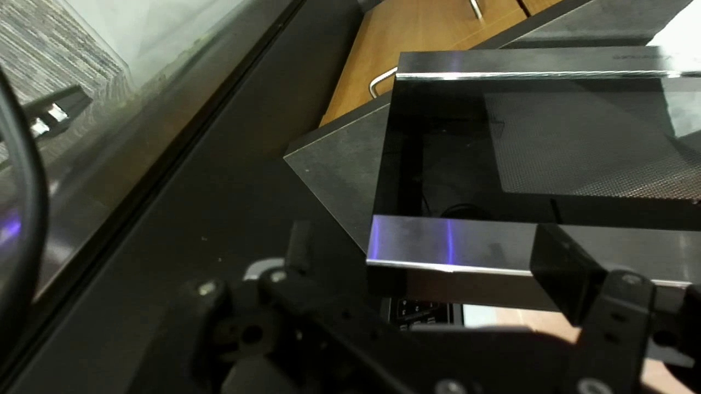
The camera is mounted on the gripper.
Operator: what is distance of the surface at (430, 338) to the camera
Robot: 9.1 cm from the camera.
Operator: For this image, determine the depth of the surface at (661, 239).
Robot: Estimated at 20.8 cm.
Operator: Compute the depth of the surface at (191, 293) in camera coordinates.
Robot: The camera is 10.4 cm from the surface at (191, 293).
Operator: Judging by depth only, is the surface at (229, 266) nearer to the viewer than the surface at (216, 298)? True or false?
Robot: false
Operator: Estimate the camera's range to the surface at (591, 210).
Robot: Looks like 23.3 cm.
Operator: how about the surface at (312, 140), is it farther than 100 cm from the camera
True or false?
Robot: false
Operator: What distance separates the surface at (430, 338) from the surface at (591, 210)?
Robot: Around 18.8 cm, point to point.
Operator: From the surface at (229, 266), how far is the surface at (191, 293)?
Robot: Straight line: 34.7 cm.
